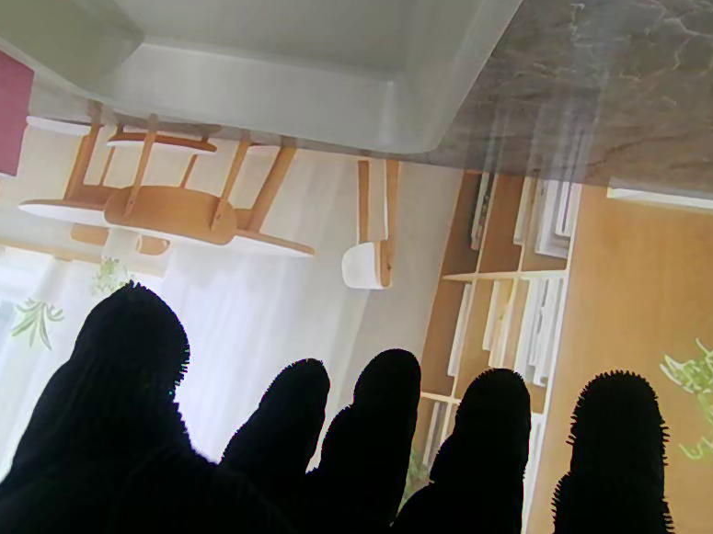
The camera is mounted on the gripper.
1. pixel 508,61 vs pixel 214,412, which is further away
It would be pixel 214,412.
2. Which of pixel 530,371 and pixel 426,72 is the camera farther from?
My answer is pixel 530,371.
3. What's farther from the viewpoint: pixel 572,239 or pixel 306,165?
I'd go with pixel 306,165.
4. I'd like the distance from the camera to pixel 500,74.
Approximately 28.6 cm.
5. need distance pixel 500,74 to pixel 572,239
Best guess: 23.8 cm.
6. Please determine how far apart pixel 426,72 and pixel 214,412 are.
The distance is about 37.4 cm.
